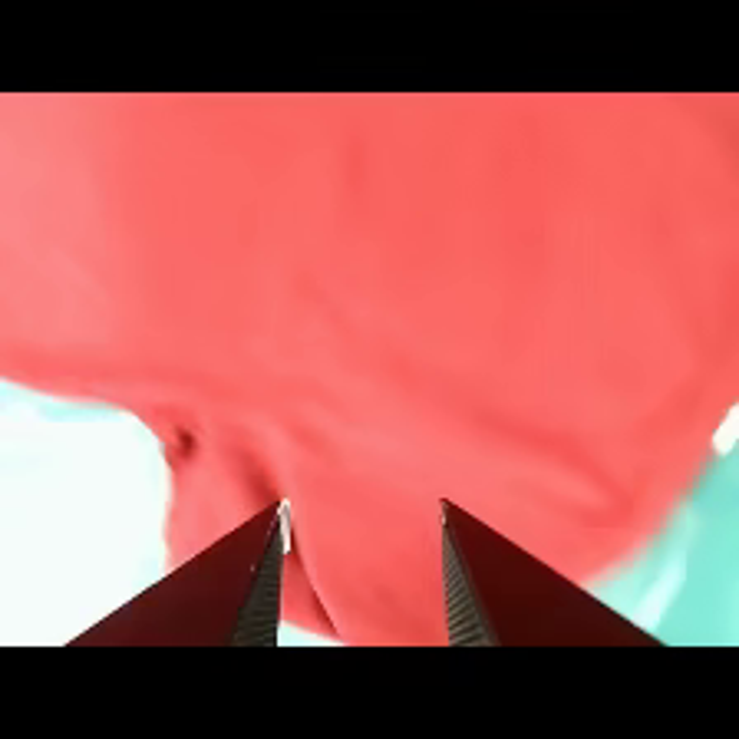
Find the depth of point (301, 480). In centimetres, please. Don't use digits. thirty-three centimetres
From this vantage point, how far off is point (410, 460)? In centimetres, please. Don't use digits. thirty centimetres
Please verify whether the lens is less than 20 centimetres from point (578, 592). yep
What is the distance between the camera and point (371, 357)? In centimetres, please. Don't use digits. twenty-nine centimetres
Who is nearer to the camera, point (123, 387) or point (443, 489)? point (443, 489)
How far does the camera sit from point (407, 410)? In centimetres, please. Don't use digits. twenty-nine centimetres
